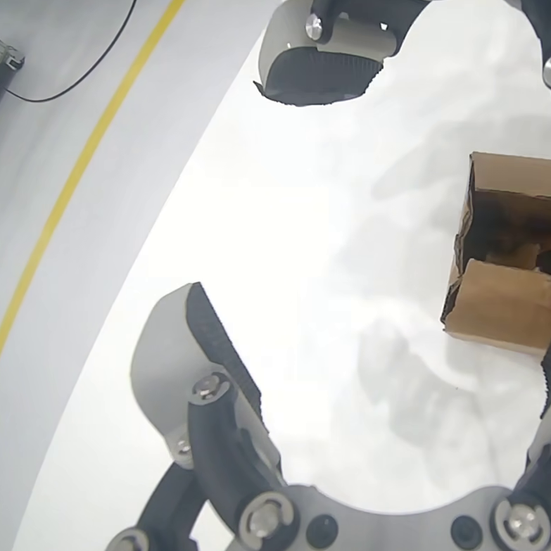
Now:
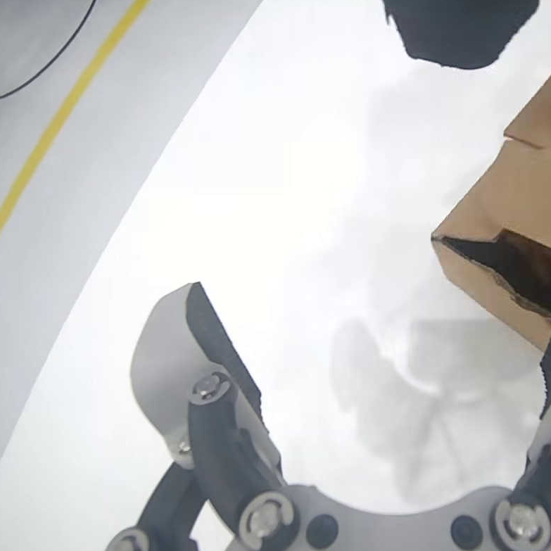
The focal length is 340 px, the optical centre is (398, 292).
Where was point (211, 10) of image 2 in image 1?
[244, 5]
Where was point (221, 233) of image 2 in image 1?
[261, 186]
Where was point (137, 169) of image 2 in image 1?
[180, 160]
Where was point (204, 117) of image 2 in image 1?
[244, 88]
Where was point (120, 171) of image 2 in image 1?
[165, 162]
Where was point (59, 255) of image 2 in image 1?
[112, 242]
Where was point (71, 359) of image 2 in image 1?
[135, 300]
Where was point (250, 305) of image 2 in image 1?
[286, 246]
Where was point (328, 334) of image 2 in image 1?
[355, 268]
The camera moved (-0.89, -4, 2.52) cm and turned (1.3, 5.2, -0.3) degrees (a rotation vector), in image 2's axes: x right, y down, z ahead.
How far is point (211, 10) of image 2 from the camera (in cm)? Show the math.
In image 1: (244, 5)
Lens distortion: too large to triangulate
Depth by eye ~ 119.7 cm
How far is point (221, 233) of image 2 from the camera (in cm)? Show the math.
In image 1: (261, 186)
Lens distortion: small
Without the rotation = (261, 186) rotated by (-1.3, -5.2, 0.3) degrees = (225, 189)
Shift in y = 189 - 233 = -44 px
Pixels from centre = 189 - 292 = -103 px
Depth = (focal length * move down - pixels from centre * move ahead) / shift = (340 * (-4) - (-103) * 2.52) / (-44) = (-1360 - (-259.56)) / (-44) = -1100.44 / (-44) = 25.0 cm
